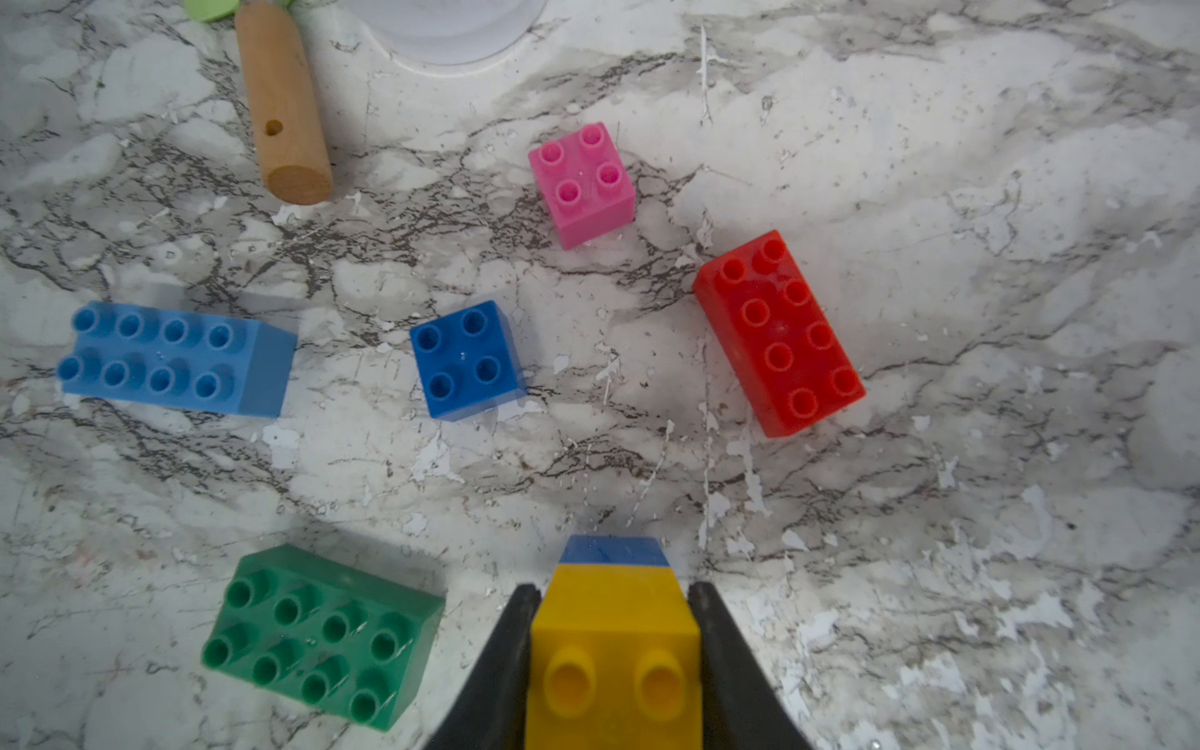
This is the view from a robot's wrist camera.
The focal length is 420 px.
Query: To focus on the yellow brick located at 614,665 instead of the green brick located at 322,634, should a photographer set the lens nearer or farther?
Result: nearer
Query: Sorting objects by depth in ascending order, with depth measured from the camera, which comes last, the yellow brick located at 614,665 or the dark blue brick located at 469,365?
Result: the dark blue brick
Query: Loading items starting from the right side of the image, is the yellow brick located at 614,665 loaded before or after the green brick located at 322,634?
Result: before
Query: Which side edge of the image does the yellow brick located at 614,665 manage to be nearer to than the green brick located at 322,634, left or right?
Result: right
